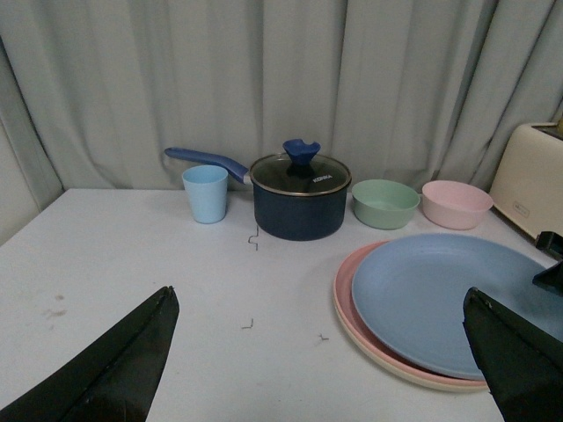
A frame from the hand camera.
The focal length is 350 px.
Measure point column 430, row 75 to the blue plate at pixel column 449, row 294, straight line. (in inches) 14.3
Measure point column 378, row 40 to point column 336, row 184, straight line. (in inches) 9.1
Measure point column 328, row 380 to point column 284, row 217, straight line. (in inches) 10.1
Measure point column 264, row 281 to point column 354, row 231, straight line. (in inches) 7.8
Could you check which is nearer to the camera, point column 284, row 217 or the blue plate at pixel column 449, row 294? blue plate at pixel column 449, row 294
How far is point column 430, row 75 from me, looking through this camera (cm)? 58.3
